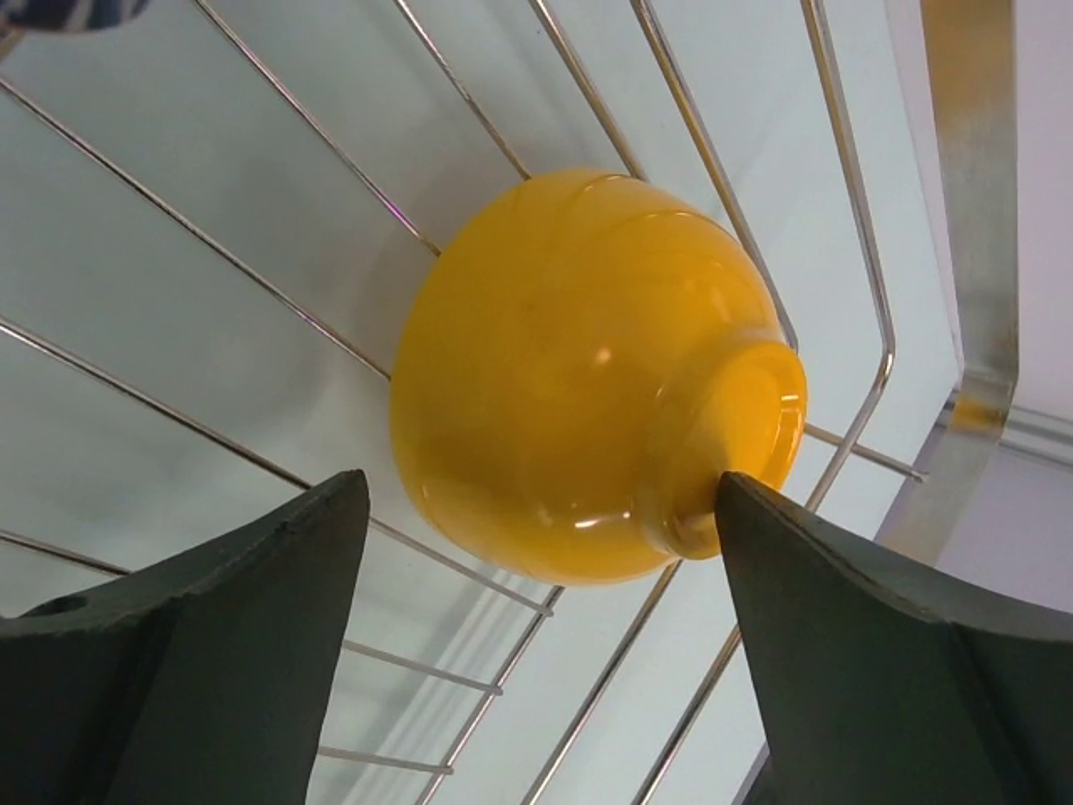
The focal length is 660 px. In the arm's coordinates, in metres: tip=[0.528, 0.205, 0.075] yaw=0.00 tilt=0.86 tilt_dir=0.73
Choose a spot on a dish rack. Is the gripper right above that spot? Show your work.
Dish rack: at (929, 507)
Going straight down, the gripper lands at: (538, 481)
Offset right in the image ≈ 0.104 m
Offset up in the image ≈ -0.025 m
Image right, in the arm's axes = (cos(yaw), sin(yaw)) = (cos(0.00), sin(0.00)) = (1.000, 0.000)
Image up, in the arm's axes = (-sin(yaw), cos(yaw)) = (0.000, 1.000)
Move = offset right × image right + offset up × image up = 0.104 × (1.000, 0.000) + (-0.025) × (0.000, 1.000) = (0.104, -0.025) m
Target = tip + move = (0.528, 0.205) + (0.104, -0.025) = (0.632, 0.180) m
Length of the move = √(0.104² + (-0.025)²) = 0.107 m
Lined up (within 0.02 m)? 0.107 ≥ 0.02, so no
